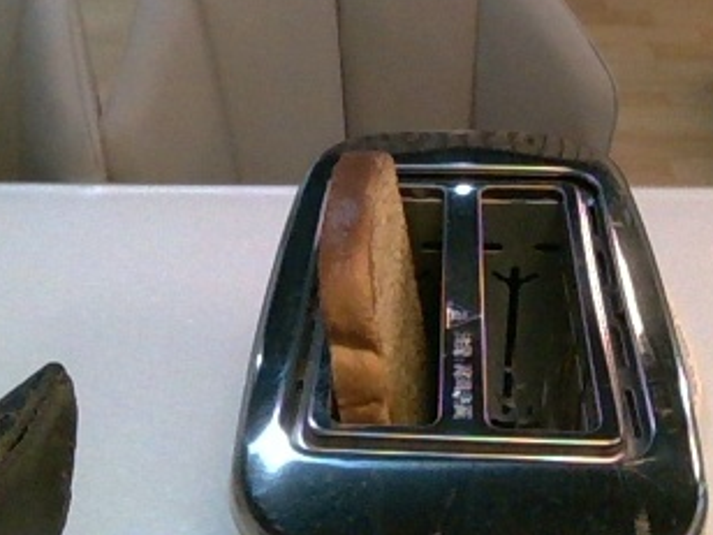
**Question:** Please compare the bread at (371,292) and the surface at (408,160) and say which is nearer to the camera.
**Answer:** the bread at (371,292)

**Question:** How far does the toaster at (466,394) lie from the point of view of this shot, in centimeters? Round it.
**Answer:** roughly 32cm

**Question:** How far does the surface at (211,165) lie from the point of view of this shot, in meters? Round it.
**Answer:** roughly 0.90m

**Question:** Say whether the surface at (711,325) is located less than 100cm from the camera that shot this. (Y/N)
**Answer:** Y

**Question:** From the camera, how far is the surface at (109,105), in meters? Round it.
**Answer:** roughly 0.82m

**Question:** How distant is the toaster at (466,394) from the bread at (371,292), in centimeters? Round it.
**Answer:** roughly 5cm

